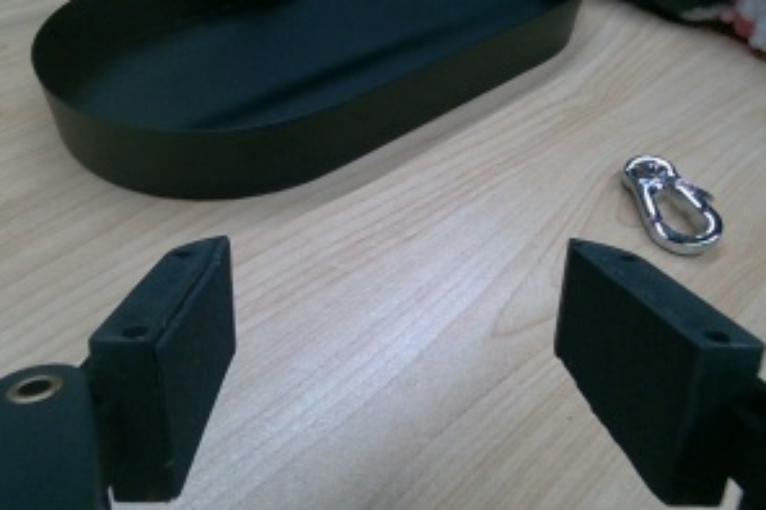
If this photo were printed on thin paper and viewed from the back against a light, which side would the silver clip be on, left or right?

left

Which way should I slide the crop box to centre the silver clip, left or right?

right

